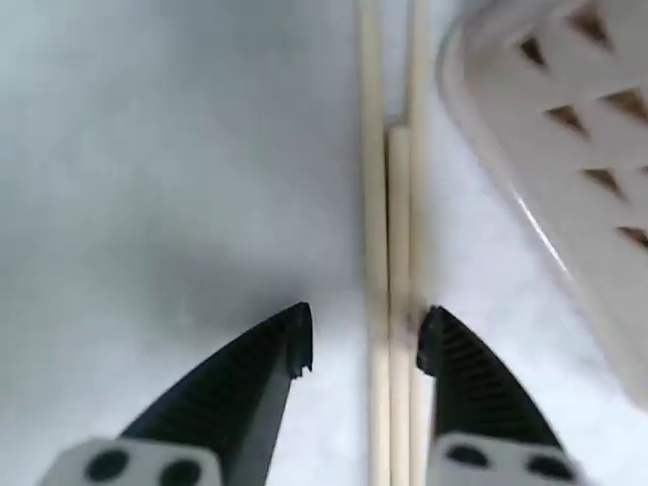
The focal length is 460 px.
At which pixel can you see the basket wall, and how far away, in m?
(567, 151), 0.111 m

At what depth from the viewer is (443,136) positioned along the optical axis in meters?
0.130

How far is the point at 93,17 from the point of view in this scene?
11.0 cm

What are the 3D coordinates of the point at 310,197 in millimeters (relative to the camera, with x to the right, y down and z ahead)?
(-6, -12, 124)

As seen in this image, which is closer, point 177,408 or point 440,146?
point 177,408

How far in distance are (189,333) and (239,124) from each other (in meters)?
0.057

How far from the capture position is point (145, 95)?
115 mm

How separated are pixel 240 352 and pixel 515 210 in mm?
90

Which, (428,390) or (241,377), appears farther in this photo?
(428,390)

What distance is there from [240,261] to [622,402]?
13.3 cm

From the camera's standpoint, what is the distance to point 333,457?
0.135 m

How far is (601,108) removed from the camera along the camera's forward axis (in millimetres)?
94

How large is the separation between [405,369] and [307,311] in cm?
3.8

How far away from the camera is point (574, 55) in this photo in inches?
3.57

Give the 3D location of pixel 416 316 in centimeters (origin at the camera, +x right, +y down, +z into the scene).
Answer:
(2.5, 2.2, 13.6)

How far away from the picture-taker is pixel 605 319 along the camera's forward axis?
143mm

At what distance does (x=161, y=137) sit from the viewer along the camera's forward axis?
116 mm
